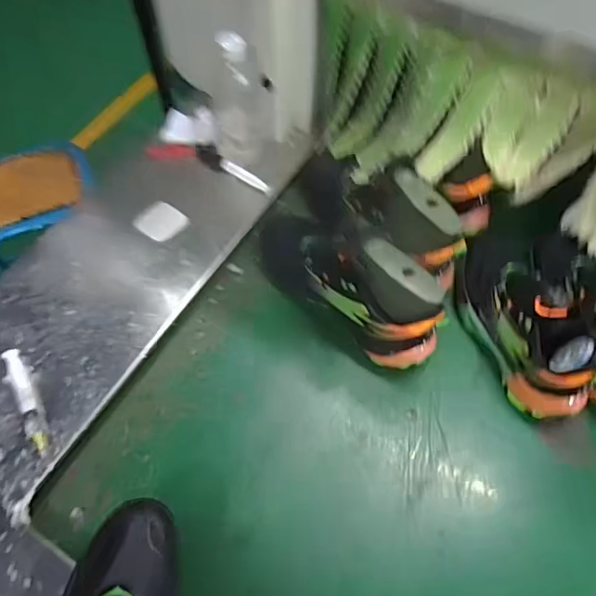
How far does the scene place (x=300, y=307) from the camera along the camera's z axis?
69.3cm

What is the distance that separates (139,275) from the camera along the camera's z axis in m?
0.67

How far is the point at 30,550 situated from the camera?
0.51 metres

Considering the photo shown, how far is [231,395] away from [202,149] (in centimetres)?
38.2

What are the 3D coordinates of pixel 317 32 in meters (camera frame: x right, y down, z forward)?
(0.024, -0.342, 0.670)

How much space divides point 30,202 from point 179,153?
17.05 inches

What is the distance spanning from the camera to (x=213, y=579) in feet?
1.73

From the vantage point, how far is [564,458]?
58.5 centimetres

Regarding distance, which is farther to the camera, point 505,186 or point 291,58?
point 291,58

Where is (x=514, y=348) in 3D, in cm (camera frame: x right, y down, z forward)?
(24.2, 5.7, 58.5)

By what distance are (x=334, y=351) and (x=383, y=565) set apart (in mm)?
245

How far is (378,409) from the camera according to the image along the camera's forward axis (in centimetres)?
62.0

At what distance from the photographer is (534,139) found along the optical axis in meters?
0.60

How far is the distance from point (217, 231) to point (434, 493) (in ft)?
1.39

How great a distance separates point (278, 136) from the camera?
0.77 meters

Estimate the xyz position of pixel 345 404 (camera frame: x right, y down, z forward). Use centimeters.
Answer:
(5.7, 12.7, 62.6)

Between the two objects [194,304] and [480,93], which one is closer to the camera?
[480,93]

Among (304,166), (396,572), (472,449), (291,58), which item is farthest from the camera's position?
(304,166)

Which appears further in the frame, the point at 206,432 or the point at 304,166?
the point at 304,166

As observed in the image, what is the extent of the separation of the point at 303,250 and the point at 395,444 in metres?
0.26

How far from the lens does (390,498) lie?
1.869 feet

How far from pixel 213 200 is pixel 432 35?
348mm

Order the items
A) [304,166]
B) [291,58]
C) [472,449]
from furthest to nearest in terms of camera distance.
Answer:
[304,166], [291,58], [472,449]
